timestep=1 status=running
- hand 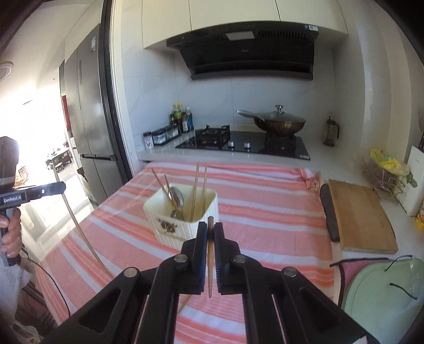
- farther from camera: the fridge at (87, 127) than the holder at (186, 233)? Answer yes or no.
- yes
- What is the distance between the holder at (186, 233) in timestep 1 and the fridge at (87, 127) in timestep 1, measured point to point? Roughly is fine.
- Somewhere around 1277 mm.
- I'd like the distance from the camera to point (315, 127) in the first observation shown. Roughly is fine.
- It's about 945 mm away.
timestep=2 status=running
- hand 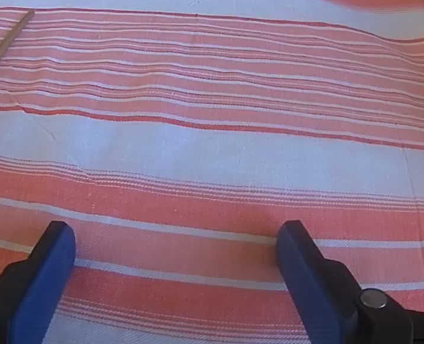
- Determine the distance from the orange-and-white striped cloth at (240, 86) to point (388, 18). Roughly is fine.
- Best guess: 122 mm.
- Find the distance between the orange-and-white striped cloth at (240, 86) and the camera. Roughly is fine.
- Approximately 162 mm.
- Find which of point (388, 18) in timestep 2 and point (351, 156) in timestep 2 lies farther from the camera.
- My answer is point (388, 18) in timestep 2.
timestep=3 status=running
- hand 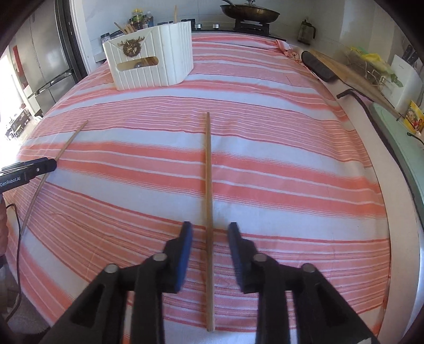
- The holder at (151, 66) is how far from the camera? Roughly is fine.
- Around 221 mm.
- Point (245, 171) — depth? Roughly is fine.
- About 157 mm.
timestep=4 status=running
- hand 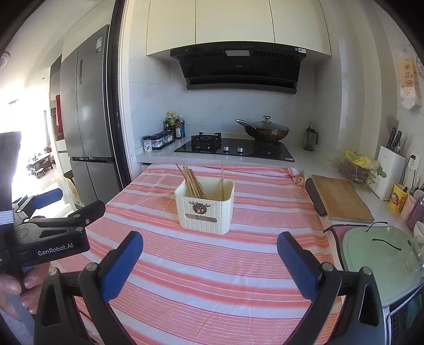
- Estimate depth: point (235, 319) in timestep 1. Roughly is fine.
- 230 mm.
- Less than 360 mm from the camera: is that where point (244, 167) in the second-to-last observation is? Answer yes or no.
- yes
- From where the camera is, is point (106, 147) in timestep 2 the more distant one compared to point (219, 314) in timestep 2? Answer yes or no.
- yes
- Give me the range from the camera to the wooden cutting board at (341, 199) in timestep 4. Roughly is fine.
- That's 460 mm.
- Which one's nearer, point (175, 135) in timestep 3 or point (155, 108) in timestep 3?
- That's point (175, 135) in timestep 3.
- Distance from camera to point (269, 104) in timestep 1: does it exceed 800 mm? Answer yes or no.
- yes
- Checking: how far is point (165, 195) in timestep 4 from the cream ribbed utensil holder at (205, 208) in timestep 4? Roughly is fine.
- My estimate is 295 mm.
